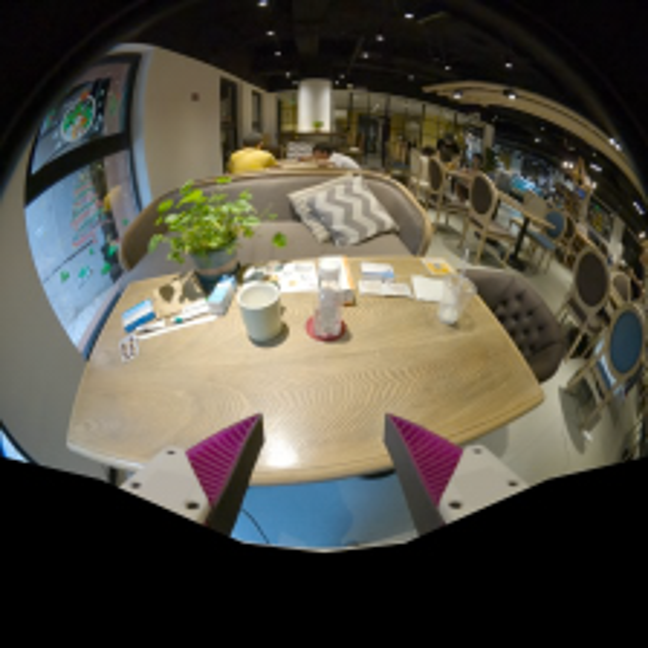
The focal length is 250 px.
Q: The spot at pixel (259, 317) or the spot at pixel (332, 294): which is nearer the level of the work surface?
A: The spot at pixel (259, 317)
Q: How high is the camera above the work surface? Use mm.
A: About 402 millimetres
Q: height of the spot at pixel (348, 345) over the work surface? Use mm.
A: About 0 millimetres
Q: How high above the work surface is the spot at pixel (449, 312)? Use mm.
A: About 29 millimetres
